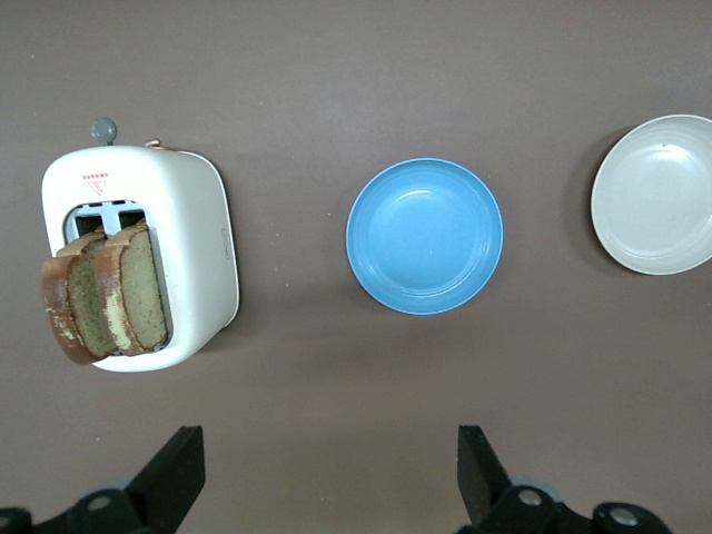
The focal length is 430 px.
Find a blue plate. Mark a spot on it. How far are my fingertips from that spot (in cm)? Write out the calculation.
Where the fingertips would meet: pixel (332, 435), depth ~ 16.4 cm
Blue plate: pixel (424, 228), depth ~ 56.2 cm
Ahead = object depth - fingertip depth = 56.2 - 16.4 = 39.8 cm
Right of the fingertips ~ 9.5 cm
Down from the fingertips ~ -11.9 cm
Straight-line distance = sqrt(ahead**2 + right**2 + down**2) = sqrt(39.8**2 + 9.5**2 + (-11.9)**2) = 42.6 cm
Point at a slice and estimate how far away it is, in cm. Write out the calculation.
Position in the image: (72, 305)
Edges: (71, 242), (84, 364)
Size in the image = sqrt((84 - 71)**2 + (364 - 242)**2) = 123 px
Physical size ~ 10.6 cm
Depth = focal length * physical size / size in the image = 430 * 10.6 / 123 = 37.1 cm
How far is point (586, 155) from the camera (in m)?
0.548
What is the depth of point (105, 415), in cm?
61.9
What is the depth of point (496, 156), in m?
0.549
